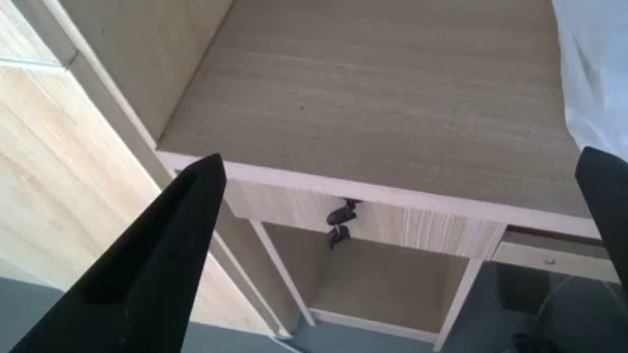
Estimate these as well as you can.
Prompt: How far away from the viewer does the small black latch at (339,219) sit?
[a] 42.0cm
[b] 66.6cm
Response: a

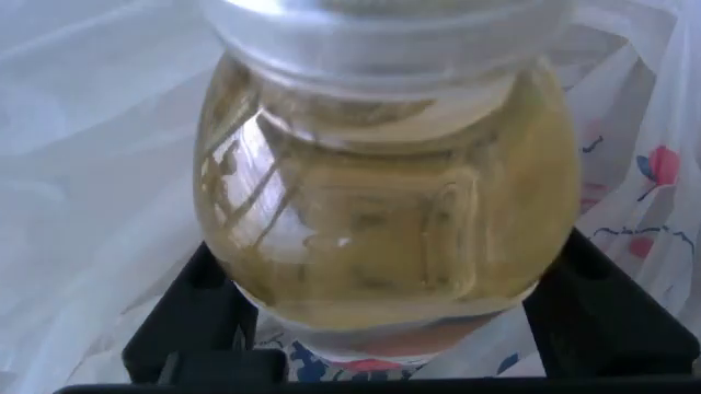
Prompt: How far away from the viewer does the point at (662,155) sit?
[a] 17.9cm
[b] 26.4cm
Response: a

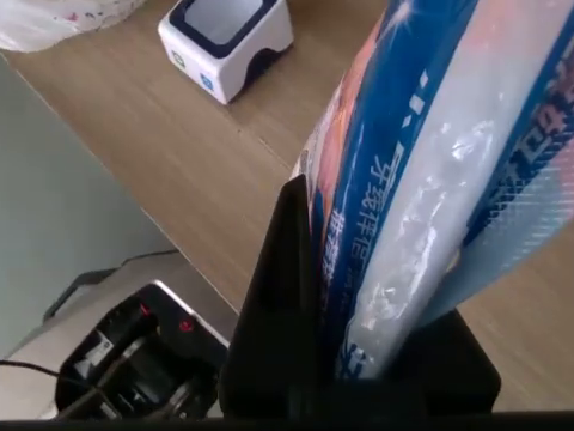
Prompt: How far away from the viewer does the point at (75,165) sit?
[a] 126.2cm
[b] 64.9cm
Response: a

